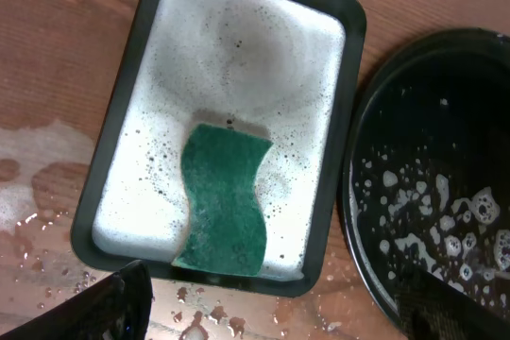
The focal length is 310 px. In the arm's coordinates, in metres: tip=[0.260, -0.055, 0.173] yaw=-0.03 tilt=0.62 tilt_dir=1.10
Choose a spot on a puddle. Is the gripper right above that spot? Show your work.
Puddle: pixel (17, 184)
Going straight down, the gripper lands at: (216, 231)
Offset right in the picture ≈ -0.147 m
Offset up in the picture ≈ 0.035 m
Picture right, in the arm's axes = (cos(yaw), sin(yaw)) = (cos(-0.03), sin(-0.03)) = (1.000, -0.030)
Picture up, in the arm's axes = (-sin(yaw), cos(yaw)) = (0.030, 1.000)
Move = offset right * picture right + offset up * picture up = -0.147 * (1.000, -0.030) + 0.035 * (0.030, 1.000) = (-0.146, 0.039) m
Goal = tip + move = (0.260, -0.055) + (-0.146, 0.039) = (0.114, -0.016) m
Distance to move = sqrt((-0.146)^2 + 0.039^2) = 0.151 m
Lined up (within 0.02 m)? 0.151 >= 0.02, so no
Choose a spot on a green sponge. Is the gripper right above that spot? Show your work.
Green sponge: pixel (222, 204)
Going straight down, the gripper lands at: (216, 231)
Offset right in the picture ≈ 0.004 m
Offset up in the picture ≈ 0.021 m
Picture right, in the arm's axes = (cos(yaw), sin(yaw)) = (cos(-0.03), sin(-0.03)) = (1.000, -0.030)
Picture up, in the arm's axes = (-sin(yaw), cos(yaw)) = (0.030, 1.000)
Move = offset right * picture right + offset up * picture up = 0.004 * (1.000, -0.030) + 0.021 * (0.030, 1.000) = (0.005, 0.021) m
Goal = tip + move = (0.260, -0.055) + (0.005, 0.021) = (0.265, -0.034) m
Distance to move = sqrt(0.005^2 + 0.021^2) = 0.022 m
Lined up (within 0.02 m)? 0.022 >= 0.02, so no
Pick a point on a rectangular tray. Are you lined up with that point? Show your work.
Rectangular tray: pixel (342, 112)
Going straight down, the gripper lands at: (216, 231)
Offset right in the picture ≈ 0.118 m
Offset up in the picture ≈ 0.108 m
Picture right, in the arm's axes = (cos(yaw), sin(yaw)) = (cos(-0.03), sin(-0.03)) = (1.000, -0.030)
Picture up, in the arm's axes = (-sin(yaw), cos(yaw)) = (0.030, 1.000)
Move = offset right * picture right + offset up * picture up = 0.118 * (1.000, -0.030) + 0.108 * (0.030, 1.000) = (0.121, 0.104) m
Goal = tip + move = (0.260, -0.055) + (0.121, 0.104) = (0.381, 0.049) m
Distance to move = sqrt(0.121^2 + 0.104^2) = 0.160 m
Lined up (within 0.02 m)? 0.160 >= 0.02, so no
